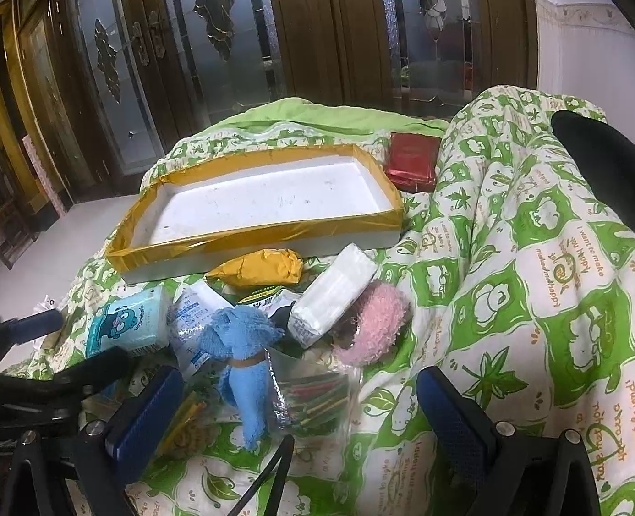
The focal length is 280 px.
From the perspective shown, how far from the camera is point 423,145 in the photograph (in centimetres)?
37.3

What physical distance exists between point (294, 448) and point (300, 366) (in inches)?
2.11

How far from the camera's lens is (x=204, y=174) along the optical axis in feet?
1.223

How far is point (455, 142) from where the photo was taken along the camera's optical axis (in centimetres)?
29.2

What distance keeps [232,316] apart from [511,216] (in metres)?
0.181

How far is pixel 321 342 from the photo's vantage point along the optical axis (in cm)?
19.1

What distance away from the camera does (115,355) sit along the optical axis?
4.69 inches

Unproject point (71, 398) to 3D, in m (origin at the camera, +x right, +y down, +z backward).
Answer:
(-0.110, 0.060, -0.076)

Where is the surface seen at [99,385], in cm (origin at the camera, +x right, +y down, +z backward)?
(-11.1, 6.3, -10.0)

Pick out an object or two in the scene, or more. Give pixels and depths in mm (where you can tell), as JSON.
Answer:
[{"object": "teal cartoon tissue pack", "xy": [130, 322], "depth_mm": 168}, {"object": "yellow packet", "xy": [263, 267], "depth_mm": 202}, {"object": "red box", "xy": [411, 167], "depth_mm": 332}, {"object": "white tissue pack", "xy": [336, 299], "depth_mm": 145}, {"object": "band", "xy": [249, 362]}, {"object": "pink fluffy cloth", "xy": [372, 327], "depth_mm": 151}]

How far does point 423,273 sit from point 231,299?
0.483 ft

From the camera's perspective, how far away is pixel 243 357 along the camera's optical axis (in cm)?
14.9

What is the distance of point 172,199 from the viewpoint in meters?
0.372

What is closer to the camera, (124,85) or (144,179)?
(144,179)

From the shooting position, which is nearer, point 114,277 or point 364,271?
point 364,271

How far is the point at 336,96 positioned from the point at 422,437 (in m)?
1.152

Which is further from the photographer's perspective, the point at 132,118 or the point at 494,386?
the point at 132,118

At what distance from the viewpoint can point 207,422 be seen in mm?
150
